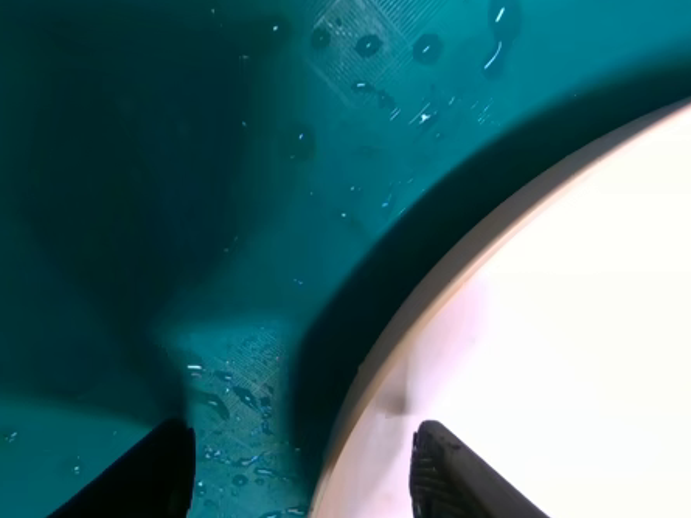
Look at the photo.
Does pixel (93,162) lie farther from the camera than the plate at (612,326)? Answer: Nope
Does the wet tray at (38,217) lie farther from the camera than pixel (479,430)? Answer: Nope
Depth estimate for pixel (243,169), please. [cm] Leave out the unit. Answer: 8.3
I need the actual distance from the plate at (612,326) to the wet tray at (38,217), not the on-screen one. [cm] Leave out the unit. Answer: 11.2
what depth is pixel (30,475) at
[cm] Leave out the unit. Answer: 9.6
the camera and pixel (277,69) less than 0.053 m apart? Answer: Nope
